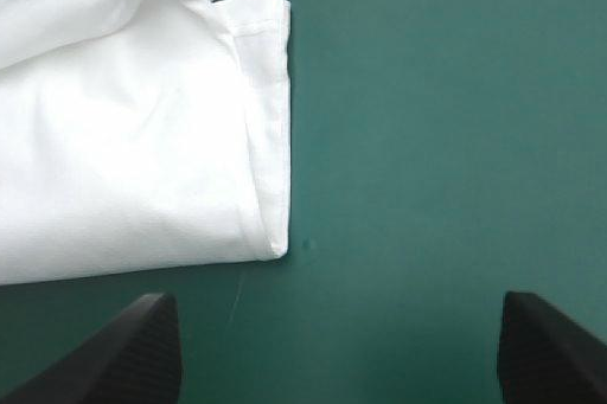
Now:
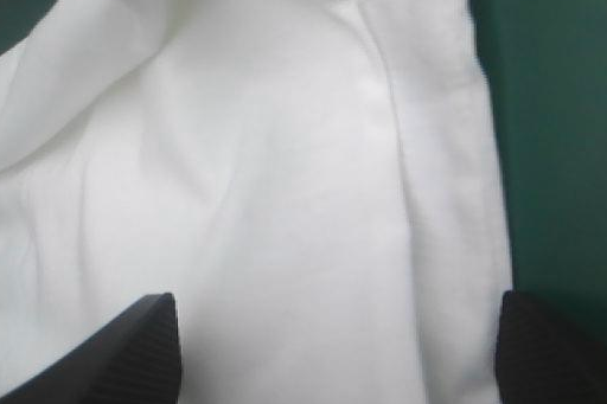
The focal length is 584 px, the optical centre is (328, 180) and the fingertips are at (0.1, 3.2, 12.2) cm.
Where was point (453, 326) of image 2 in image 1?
[262, 183]
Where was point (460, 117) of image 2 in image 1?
[275, 94]
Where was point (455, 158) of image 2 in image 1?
[270, 112]
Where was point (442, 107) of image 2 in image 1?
[268, 90]
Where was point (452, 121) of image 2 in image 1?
[271, 96]
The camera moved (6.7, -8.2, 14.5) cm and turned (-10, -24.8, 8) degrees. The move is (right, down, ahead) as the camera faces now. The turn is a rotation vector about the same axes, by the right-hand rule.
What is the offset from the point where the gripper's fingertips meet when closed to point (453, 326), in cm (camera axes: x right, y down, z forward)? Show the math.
In image 1: (262, 183)
Lens distortion: small
With the camera's turn undone = (262, 183) rotated by (10, 24.8, -8) degrees = (516, 68)
Shift in y = 68 - 326 = -258 px
Pixels from centre = 68 - 180 = -112 px
Depth = (focal length * move down - pixels from centre * move ahead) / shift = (584 * (-8.2) - (-112) * 14.5) / (-258) = (-4788.8 - (-1624)) / (-258) = -3164.8 / (-258) = 12.3 cm
Right of the camera = (x - centre x) * depth / focal length = (453 - 328) * 12.3 / 584 = 2.6 cm
Down from the camera = (y - centre y) * depth / focal length = (326 - 180) * 12.3 / 584 = 3.1 cm
From the fingertips = (right, down, depth) - fingertips = (2.6, 3.1, 12.3) - (0.1, 3.2, 12.2) = (2.5, -0.1, 0.1) cm
Between the fingers? maybe
